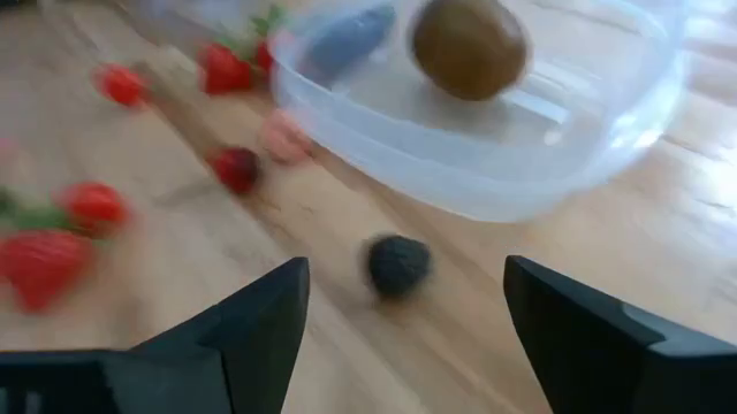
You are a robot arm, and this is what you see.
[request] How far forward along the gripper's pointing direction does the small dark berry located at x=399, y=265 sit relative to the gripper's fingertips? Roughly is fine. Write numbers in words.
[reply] three centimetres
